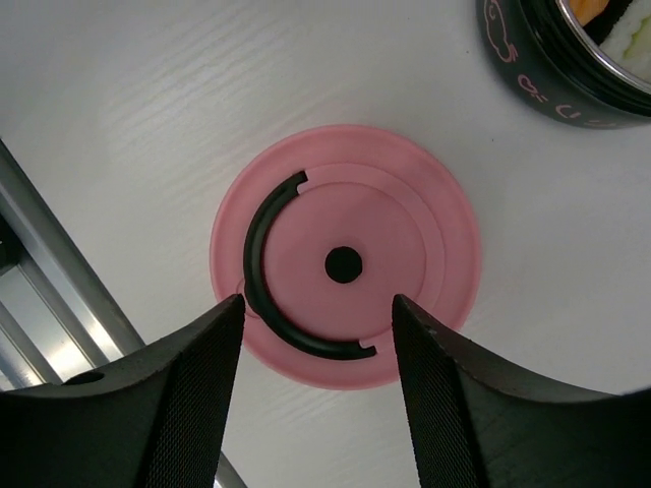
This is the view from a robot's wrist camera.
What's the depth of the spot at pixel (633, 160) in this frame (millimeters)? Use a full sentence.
The spot at pixel (633, 160) is at a depth of 181 millimeters.
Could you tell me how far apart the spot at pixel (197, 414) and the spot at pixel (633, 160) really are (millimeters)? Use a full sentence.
Between the spot at pixel (197, 414) and the spot at pixel (633, 160), the distance is 209 millimeters.
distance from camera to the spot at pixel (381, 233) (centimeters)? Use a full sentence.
The spot at pixel (381, 233) appears at a camera distance of 17.7 centimeters.
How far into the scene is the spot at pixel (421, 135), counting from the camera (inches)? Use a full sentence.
The camera sees the spot at pixel (421, 135) at a depth of 7.2 inches.
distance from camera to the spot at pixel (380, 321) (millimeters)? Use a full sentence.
The camera is separated from the spot at pixel (380, 321) by 184 millimeters.
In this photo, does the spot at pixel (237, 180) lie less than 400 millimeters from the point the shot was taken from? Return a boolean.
True
